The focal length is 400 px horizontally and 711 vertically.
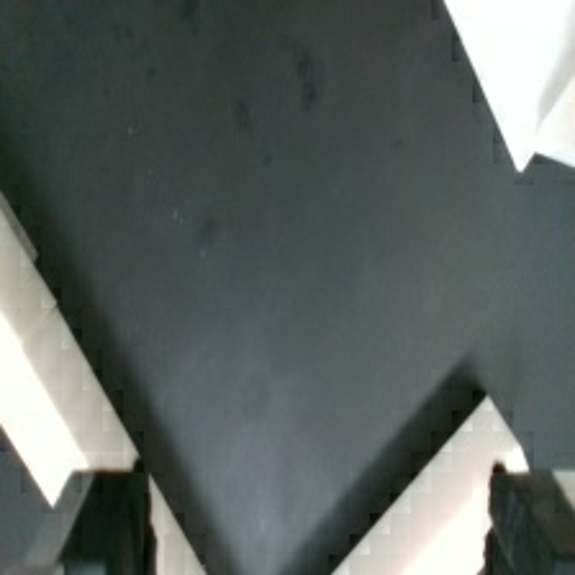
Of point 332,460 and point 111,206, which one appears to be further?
point 332,460

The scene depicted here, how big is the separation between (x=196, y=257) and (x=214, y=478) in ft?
0.221

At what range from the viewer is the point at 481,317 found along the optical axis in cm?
20.2

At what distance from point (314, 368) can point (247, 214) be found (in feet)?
0.180

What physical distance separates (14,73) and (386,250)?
6.72 inches

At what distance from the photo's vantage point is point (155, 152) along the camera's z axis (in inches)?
7.15

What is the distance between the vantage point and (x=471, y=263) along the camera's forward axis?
19.7cm

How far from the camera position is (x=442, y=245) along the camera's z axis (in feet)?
0.640

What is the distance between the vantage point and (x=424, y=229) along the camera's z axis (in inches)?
7.62

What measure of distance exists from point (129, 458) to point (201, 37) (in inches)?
4.63

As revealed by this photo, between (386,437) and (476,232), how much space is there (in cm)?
7.3

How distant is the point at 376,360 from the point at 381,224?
3.9 cm

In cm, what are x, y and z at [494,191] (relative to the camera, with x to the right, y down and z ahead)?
(9.5, -2.4, 19.2)

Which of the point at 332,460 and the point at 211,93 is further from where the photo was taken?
the point at 332,460

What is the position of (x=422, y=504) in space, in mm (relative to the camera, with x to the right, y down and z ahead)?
(65, 62, 201)

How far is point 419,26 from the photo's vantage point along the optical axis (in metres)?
0.178

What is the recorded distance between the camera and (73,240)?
187mm

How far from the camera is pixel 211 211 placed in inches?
7.38

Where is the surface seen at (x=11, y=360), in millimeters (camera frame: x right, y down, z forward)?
(-115, 18, 166)

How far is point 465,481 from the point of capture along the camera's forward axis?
190 millimetres

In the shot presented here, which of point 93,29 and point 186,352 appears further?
point 186,352
